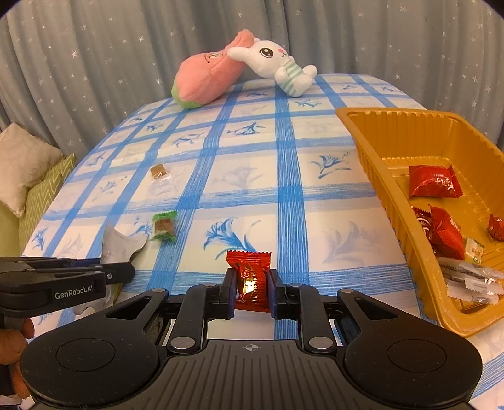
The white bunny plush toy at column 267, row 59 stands 12 cm high.
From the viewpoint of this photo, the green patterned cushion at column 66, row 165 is 74 cm away.
